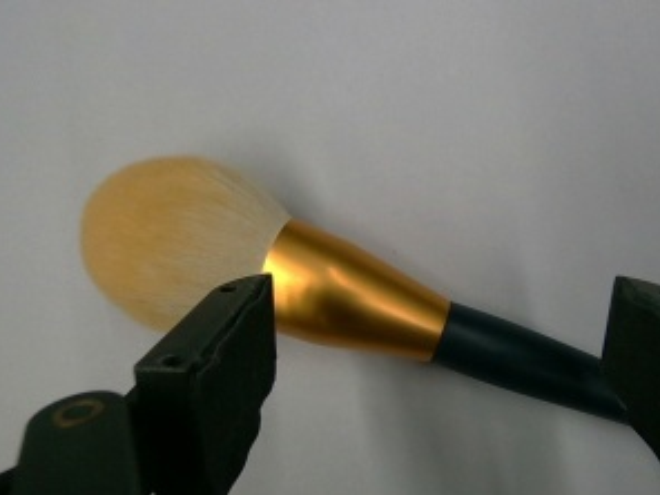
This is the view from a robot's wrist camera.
The real-world width of the gold ferrule seen at x=351, y=304 is close to 2.5 cm.
The camera sees the gold ferrule seen at x=351, y=304 at a depth of 12.2 cm.
The actual length of the gold ferrule seen at x=351, y=304 is close to 4.8 cm.
